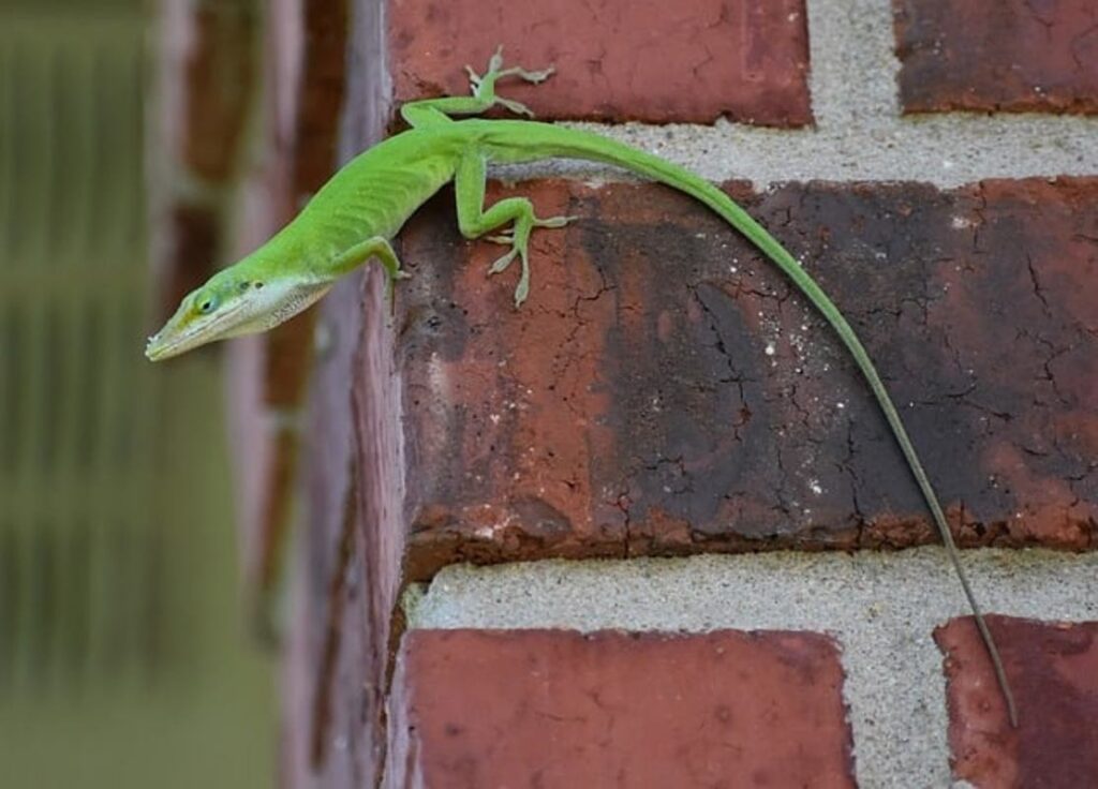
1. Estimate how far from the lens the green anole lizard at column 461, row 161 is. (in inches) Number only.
17.6
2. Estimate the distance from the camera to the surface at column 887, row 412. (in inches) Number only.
15.6
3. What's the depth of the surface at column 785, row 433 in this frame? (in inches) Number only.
15.6
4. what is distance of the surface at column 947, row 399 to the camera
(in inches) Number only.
15.8
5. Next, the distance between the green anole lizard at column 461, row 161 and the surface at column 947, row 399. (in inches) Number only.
3.5
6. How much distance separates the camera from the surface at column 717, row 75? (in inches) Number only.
16.6
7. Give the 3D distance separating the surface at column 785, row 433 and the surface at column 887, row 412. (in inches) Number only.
0.5
